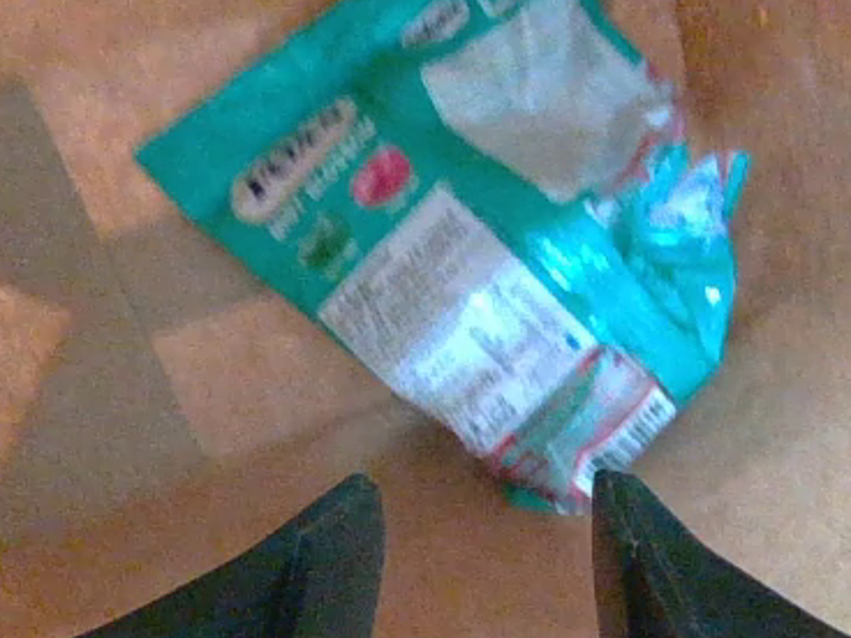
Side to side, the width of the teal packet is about 120mm.
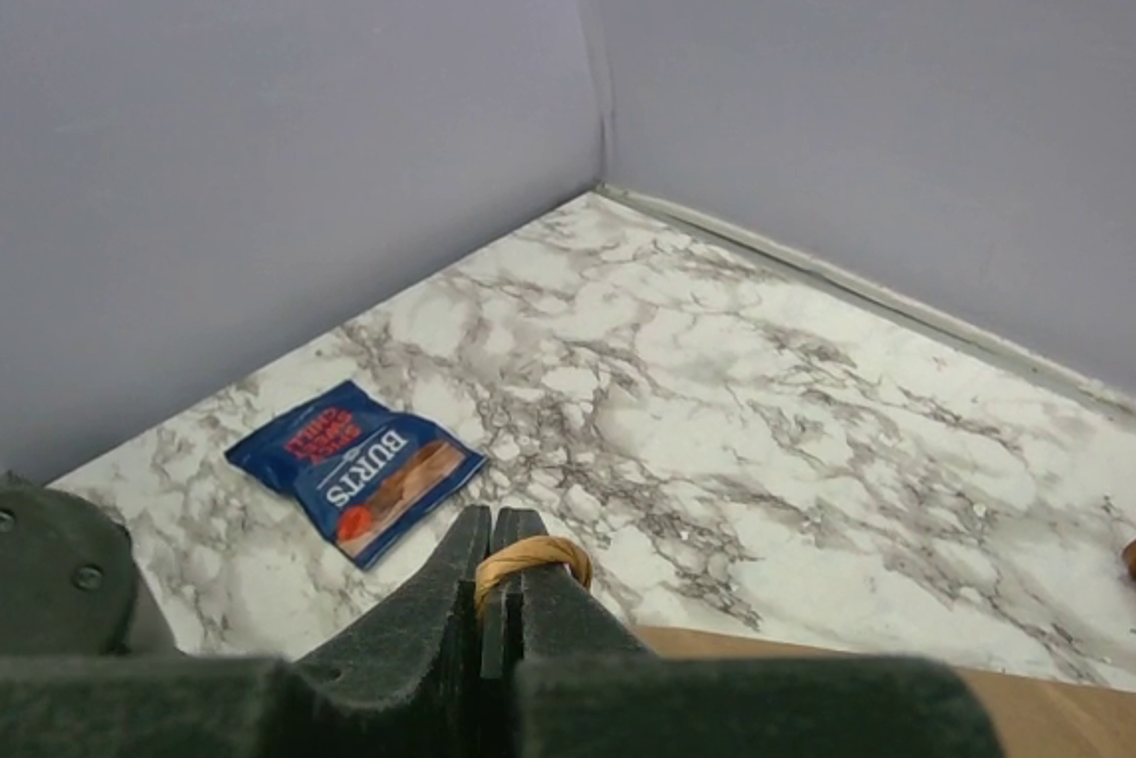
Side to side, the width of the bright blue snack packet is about 115mm.
